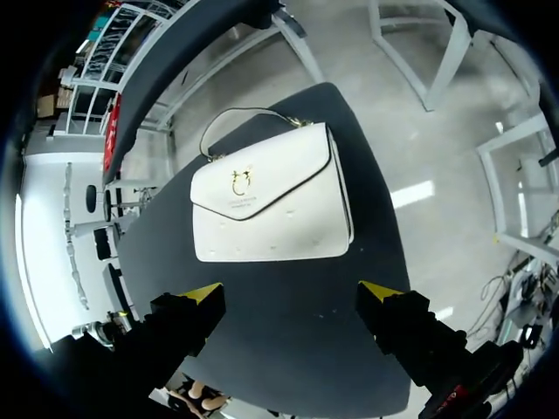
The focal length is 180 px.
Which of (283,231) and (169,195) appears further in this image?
(169,195)

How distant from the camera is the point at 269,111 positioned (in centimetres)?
22.6

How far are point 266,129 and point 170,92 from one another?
2.415 metres

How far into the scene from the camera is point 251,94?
3.597 feet

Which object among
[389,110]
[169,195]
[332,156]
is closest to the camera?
[332,156]

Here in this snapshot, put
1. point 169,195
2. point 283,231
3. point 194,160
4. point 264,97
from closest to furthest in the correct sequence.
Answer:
point 283,231 < point 194,160 < point 169,195 < point 264,97

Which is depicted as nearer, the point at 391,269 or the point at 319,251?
the point at 319,251

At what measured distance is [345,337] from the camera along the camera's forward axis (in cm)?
21.6

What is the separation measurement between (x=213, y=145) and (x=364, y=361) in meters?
0.439

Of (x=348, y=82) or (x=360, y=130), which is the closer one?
(x=360, y=130)

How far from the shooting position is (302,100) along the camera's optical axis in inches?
8.61

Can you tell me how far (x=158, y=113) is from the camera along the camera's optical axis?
148.5cm

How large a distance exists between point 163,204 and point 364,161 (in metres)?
0.427

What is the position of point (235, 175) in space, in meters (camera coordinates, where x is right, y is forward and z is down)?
(-0.059, 0.193, -0.044)

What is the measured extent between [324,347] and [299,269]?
0.459 ft

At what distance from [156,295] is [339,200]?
24.68 inches

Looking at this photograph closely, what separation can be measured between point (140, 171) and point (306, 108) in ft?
8.899

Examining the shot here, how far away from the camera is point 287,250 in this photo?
0.176m

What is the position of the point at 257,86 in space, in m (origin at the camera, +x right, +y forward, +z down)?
(-0.234, 1.078, -0.933)

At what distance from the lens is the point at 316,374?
23.8 centimetres

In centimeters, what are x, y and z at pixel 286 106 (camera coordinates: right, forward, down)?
(-0.5, 22.9, -15.5)

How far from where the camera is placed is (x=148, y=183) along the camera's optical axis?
4.342ft

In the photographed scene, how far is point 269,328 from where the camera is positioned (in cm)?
26.7
